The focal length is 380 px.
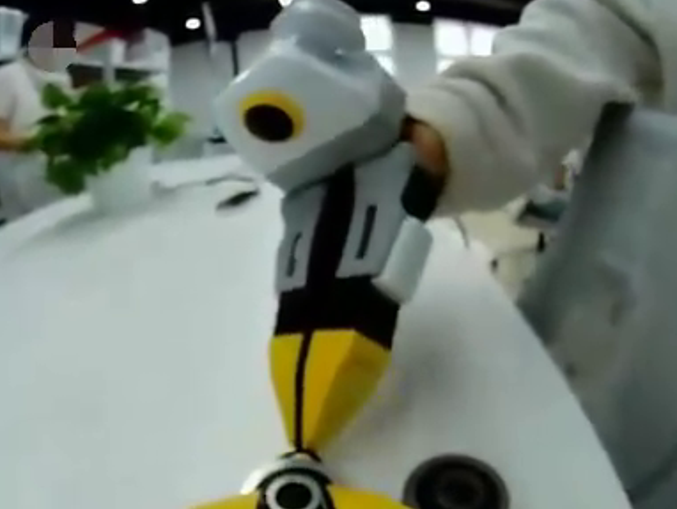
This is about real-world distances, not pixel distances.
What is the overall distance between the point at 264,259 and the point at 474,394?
253 millimetres

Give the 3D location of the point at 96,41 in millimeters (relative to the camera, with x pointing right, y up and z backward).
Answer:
(-2362, 2394, -2894)

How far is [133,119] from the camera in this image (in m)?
0.61

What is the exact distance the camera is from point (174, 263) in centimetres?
38.2

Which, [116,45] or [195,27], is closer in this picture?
[116,45]

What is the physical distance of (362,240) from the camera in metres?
0.15

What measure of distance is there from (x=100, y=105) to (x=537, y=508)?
817mm

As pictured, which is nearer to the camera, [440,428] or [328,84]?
[328,84]

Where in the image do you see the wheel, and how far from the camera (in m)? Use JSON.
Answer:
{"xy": [295, 499], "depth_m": 0.110}

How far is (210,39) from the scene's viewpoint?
5.649ft

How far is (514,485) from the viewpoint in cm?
12.9

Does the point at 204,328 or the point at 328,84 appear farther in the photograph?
the point at 204,328

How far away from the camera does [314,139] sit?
0.531ft

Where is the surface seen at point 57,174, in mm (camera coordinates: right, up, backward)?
(-537, 185, -580)

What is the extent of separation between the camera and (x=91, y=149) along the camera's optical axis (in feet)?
1.94

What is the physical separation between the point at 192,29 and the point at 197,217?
5112 mm

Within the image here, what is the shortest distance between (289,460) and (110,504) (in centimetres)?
8.4

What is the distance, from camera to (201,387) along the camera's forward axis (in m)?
0.19
